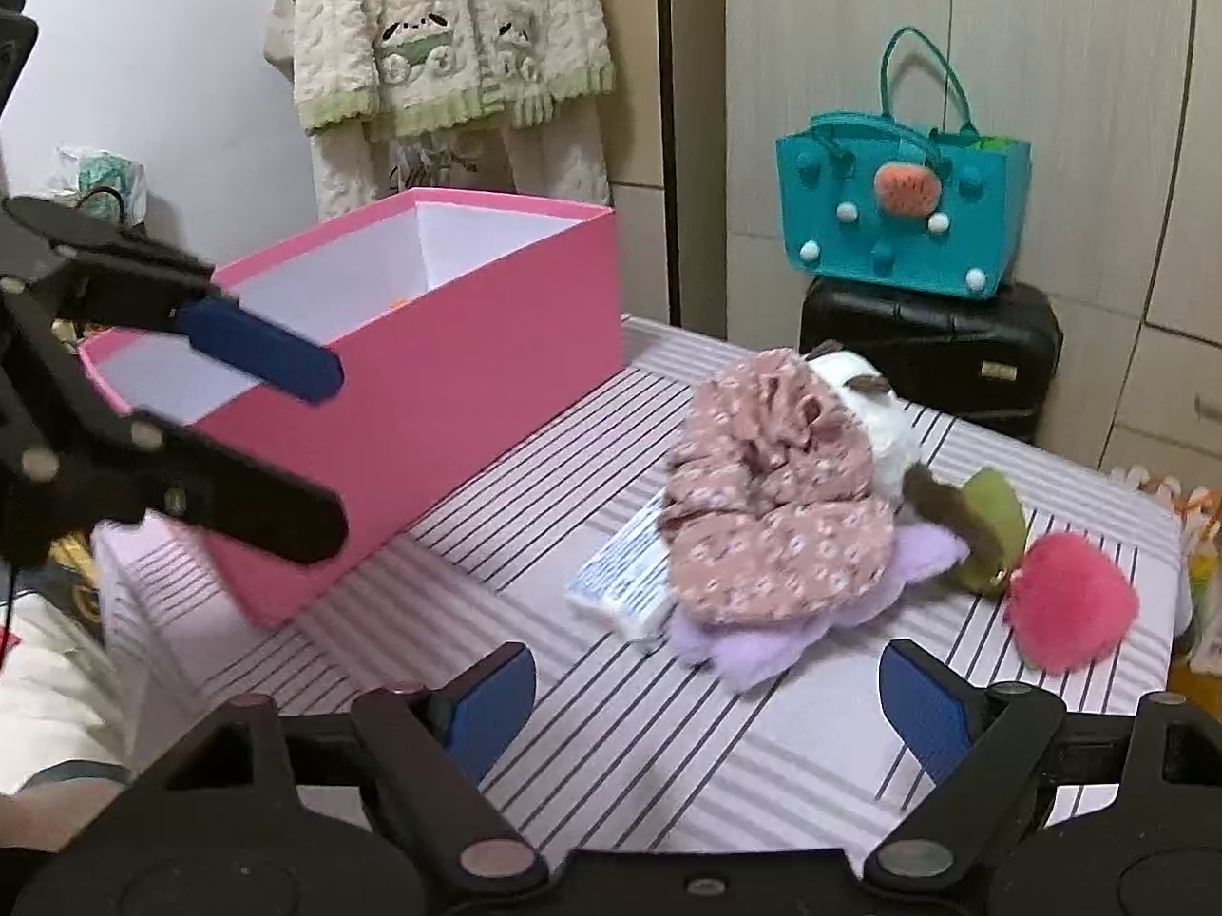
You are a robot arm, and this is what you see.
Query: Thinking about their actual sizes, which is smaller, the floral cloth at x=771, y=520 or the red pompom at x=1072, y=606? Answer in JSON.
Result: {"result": "red pompom"}
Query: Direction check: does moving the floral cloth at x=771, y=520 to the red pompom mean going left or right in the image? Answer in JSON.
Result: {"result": "right"}
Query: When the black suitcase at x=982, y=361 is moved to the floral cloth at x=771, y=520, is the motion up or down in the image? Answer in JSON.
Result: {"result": "down"}
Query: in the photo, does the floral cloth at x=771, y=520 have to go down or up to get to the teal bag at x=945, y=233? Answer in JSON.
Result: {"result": "up"}
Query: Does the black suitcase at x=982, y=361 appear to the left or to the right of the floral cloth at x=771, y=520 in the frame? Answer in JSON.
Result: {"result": "right"}
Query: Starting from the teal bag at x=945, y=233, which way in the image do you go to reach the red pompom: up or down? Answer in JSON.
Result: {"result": "down"}
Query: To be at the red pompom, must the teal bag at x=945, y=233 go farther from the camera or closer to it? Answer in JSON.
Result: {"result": "closer"}
